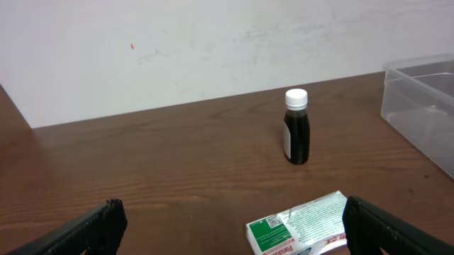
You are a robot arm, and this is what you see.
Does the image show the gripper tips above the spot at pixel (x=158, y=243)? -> Yes.
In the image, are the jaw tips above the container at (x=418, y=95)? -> No.
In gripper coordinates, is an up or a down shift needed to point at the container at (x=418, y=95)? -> Down.
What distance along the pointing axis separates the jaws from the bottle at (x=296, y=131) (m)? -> Approx. 0.223 meters.
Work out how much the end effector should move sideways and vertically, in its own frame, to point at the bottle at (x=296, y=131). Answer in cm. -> Right: 9.8 centimeters, then down: 7.7 centimeters.
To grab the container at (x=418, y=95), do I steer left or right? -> Right.
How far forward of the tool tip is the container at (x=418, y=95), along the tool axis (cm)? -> Approx. 24.5 centimeters.
